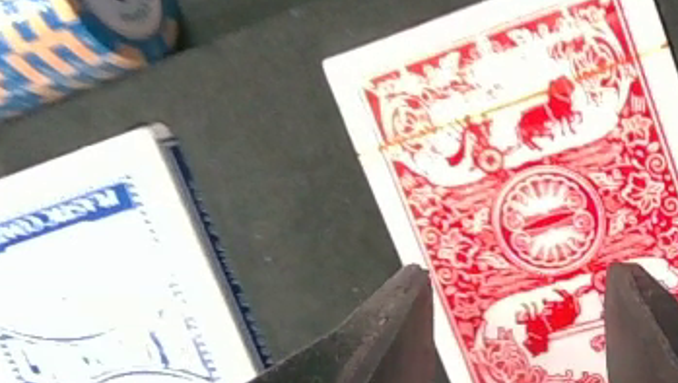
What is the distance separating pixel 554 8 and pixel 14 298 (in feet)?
0.457

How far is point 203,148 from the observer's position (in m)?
0.192

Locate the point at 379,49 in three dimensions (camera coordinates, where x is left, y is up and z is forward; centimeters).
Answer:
(-0.9, 2.8, 16.7)

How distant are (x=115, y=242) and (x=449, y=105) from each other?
0.082m

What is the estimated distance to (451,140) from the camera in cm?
16.7

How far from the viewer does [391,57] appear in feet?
0.548

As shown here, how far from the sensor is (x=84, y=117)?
20.1cm

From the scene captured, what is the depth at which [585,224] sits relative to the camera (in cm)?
16.2

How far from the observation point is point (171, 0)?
0.681 feet

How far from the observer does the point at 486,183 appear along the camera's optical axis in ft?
0.545

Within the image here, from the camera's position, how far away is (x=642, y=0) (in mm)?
148

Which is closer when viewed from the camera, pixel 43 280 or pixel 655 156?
pixel 655 156

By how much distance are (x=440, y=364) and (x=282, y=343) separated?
3.7cm

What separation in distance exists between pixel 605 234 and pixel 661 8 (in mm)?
45

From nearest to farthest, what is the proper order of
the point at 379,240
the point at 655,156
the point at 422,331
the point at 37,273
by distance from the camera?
the point at 422,331, the point at 655,156, the point at 379,240, the point at 37,273

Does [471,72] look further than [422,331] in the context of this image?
Yes

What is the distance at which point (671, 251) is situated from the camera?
15.7 centimetres

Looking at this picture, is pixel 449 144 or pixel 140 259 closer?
pixel 449 144

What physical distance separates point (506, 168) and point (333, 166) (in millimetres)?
38

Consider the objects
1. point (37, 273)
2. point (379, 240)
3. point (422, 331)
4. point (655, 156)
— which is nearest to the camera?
point (422, 331)

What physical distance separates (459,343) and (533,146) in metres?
0.045

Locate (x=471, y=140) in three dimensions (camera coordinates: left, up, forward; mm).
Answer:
(-26, 10, 165)

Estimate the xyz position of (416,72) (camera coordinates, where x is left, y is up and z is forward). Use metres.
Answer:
(-0.016, 0.023, 0.165)
